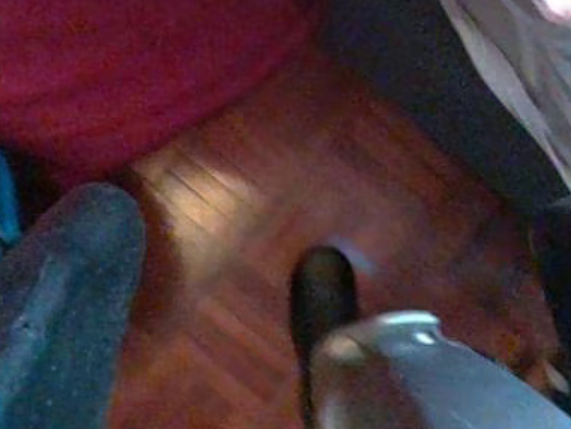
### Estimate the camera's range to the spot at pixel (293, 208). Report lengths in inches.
25.2 inches

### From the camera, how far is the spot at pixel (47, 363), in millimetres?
64 millimetres

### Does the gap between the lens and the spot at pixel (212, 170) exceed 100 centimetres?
no

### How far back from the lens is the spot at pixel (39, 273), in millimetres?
70 millimetres

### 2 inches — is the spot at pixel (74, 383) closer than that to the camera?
no

